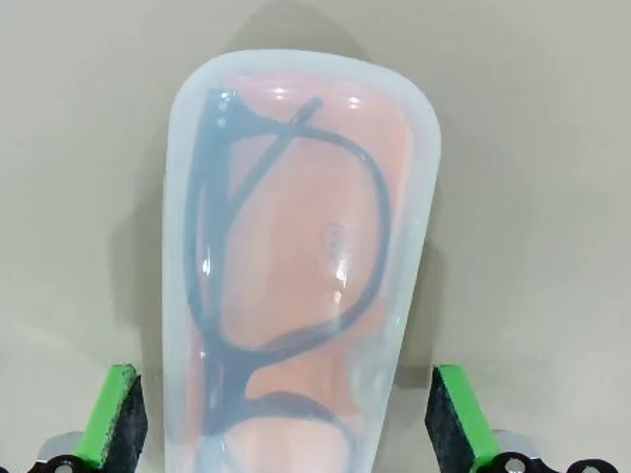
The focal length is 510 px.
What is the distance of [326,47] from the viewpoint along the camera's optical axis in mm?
126

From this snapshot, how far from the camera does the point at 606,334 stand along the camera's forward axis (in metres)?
0.156

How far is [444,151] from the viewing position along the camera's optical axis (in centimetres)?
13.5

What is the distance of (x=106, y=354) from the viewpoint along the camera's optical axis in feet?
0.501

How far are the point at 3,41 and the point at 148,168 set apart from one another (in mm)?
60

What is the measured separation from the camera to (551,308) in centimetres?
15.2

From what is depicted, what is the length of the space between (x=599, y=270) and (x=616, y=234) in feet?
0.044

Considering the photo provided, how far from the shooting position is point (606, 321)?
15.5 centimetres

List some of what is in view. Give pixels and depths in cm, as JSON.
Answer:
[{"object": "case", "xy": [296, 323], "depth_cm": 12.5}]

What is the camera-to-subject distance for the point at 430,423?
13.6cm

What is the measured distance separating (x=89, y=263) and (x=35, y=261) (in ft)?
0.062

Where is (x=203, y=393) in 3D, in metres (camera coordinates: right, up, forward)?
(-0.033, -0.045, 0.140)

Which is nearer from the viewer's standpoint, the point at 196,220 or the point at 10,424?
the point at 196,220

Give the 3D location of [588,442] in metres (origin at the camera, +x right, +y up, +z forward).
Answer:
(0.110, -0.083, 0.173)

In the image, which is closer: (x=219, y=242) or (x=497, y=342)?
(x=219, y=242)

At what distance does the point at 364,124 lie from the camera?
115mm

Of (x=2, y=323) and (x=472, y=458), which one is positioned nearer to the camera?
(x=472, y=458)

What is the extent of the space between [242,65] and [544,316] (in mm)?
119
